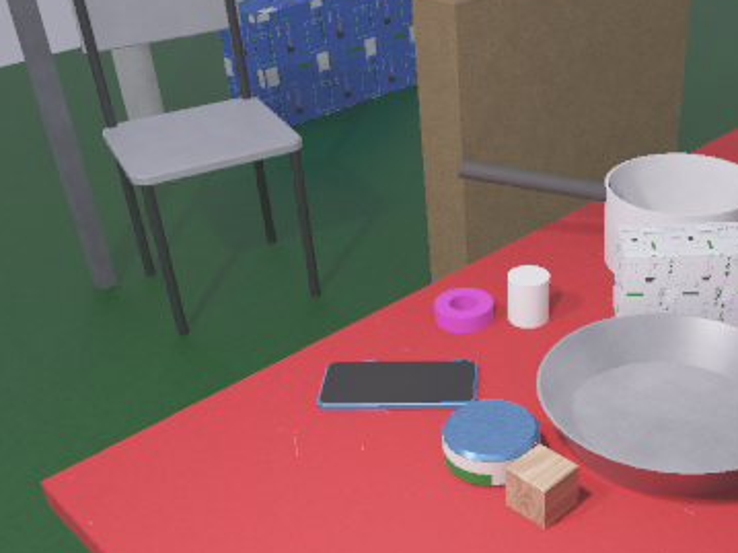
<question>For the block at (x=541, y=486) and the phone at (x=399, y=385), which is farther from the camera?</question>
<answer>The phone.</answer>
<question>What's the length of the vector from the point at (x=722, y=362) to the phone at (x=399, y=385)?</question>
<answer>About 12.3 inches.</answer>
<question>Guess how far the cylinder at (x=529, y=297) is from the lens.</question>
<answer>About 38.5 inches.</answer>
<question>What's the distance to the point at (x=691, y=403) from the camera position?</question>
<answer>About 33.4 inches.</answer>
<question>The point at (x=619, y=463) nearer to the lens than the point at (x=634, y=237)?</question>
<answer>Yes.</answer>
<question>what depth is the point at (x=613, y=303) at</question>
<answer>About 40.1 inches.</answer>
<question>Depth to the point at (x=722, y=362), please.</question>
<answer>About 34.8 inches.</answer>
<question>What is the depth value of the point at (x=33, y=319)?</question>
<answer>About 107.6 inches.</answer>
